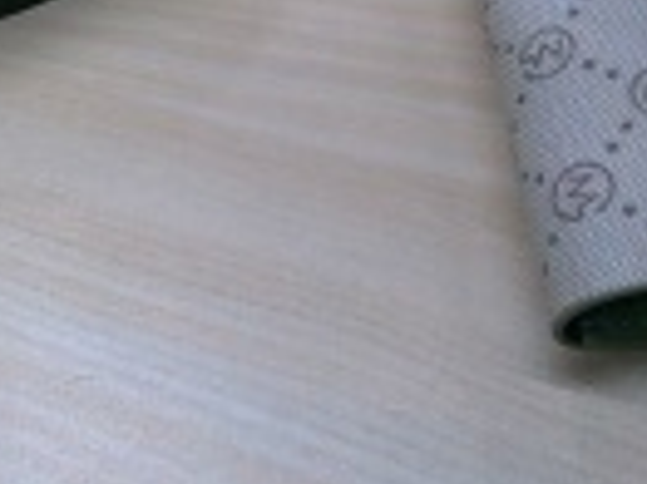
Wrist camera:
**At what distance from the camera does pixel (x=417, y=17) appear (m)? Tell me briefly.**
Pixel (x=417, y=17) has a depth from the camera of 0.193 m.

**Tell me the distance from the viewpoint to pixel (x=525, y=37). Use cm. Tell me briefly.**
Seen from the camera, pixel (x=525, y=37) lies at a depth of 16.3 cm.

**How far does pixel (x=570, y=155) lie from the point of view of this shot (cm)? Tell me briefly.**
The estimated depth of pixel (x=570, y=155) from the camera is 15.1 cm.

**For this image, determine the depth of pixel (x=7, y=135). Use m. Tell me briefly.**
From the lens, pixel (x=7, y=135) is about 0.189 m away.

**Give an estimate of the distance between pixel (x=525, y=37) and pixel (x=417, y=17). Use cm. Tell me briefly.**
Going straight from pixel (x=525, y=37) to pixel (x=417, y=17) covers 3.4 cm.

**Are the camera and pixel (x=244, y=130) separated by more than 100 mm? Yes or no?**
Yes

